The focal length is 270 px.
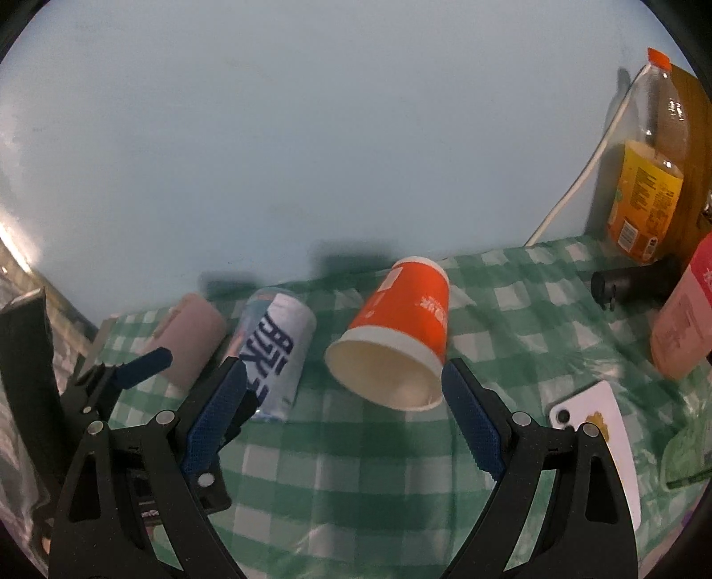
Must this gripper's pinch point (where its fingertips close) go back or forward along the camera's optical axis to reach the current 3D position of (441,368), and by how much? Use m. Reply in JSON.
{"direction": "forward", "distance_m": 0.036}

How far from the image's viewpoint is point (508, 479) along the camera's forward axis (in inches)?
1.83

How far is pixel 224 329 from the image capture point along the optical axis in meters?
0.287

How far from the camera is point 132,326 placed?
39.1 cm

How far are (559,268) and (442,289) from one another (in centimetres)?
16.2

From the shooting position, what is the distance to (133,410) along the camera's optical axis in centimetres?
26.7

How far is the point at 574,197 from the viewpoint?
0.226m

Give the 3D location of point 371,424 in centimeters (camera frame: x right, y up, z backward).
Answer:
(1.9, -10.8, -20.7)

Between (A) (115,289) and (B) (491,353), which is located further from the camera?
(A) (115,289)

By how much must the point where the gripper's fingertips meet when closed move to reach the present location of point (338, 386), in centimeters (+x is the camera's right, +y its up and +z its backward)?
(-0.9, -4.8, -10.9)

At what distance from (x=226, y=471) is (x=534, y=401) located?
277 millimetres

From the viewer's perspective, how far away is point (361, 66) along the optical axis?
16.5 centimetres

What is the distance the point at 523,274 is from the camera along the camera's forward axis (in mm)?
254

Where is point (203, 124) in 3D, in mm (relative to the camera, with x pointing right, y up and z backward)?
(-135, 157, -197)

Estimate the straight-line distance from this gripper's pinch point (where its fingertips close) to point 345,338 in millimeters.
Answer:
45

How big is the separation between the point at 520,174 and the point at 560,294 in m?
0.130

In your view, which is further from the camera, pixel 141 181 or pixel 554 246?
pixel 554 246

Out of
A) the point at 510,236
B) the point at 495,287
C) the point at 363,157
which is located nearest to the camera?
the point at 363,157

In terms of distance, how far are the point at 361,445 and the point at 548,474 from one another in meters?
0.155

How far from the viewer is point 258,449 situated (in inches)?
8.33

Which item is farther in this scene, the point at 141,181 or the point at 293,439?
the point at 141,181

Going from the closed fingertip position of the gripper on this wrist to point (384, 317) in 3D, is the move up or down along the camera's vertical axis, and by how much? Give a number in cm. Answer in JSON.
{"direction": "up", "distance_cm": 2.0}

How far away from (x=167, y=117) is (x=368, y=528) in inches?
15.58

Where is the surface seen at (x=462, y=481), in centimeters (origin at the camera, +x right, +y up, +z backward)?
(8.4, -13.8, -15.3)

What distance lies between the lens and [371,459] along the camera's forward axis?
186 millimetres

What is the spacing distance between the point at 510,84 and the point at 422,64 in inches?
3.24

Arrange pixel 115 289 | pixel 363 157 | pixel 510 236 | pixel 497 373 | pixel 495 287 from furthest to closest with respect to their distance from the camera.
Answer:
pixel 115 289 → pixel 510 236 → pixel 495 287 → pixel 363 157 → pixel 497 373
